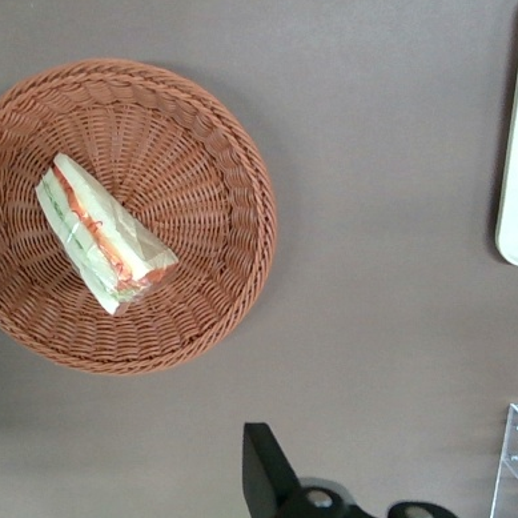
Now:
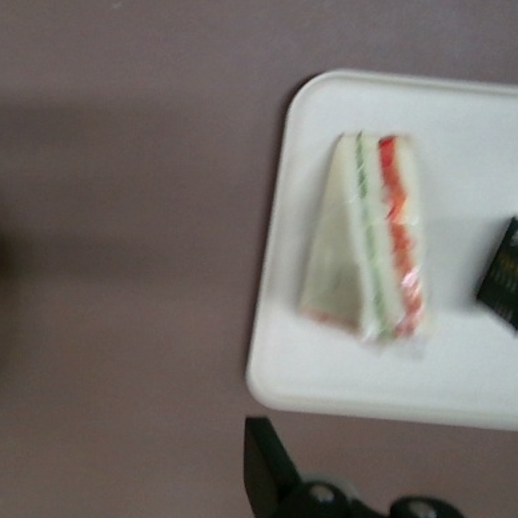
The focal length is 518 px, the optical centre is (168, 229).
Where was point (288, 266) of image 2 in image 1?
out of view
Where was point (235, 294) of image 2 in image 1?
[481, 177]
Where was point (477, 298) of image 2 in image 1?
out of view
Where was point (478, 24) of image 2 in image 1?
out of view
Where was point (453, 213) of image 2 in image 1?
out of view
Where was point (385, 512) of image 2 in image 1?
on the gripper
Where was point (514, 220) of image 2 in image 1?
out of view
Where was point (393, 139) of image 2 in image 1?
out of view
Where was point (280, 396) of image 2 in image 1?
out of view
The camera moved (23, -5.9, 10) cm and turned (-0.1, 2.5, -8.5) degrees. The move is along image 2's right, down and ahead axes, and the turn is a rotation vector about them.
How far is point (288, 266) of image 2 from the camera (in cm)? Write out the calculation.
In image 1: out of view, so can't triangulate
Estimated depth ≈ 39.5 cm
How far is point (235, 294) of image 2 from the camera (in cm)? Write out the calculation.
In image 1: (481, 177)
Lens distortion: small
Corrected for the turn = (481, 177) rotated by (0.1, -2.5, 8.5) degrees = (455, 221)
Parallax in x = 455 − 235 = 220 px
Pixels from centre = 455 − 168 = 287 px
Depth = (focal length × move right − pixels from centre × move ahead) / parallax = (518 × 23 − 287 × 10) / 220 = (11914 − 2870) / 220 = 9044 / 220 = 41.1 cm
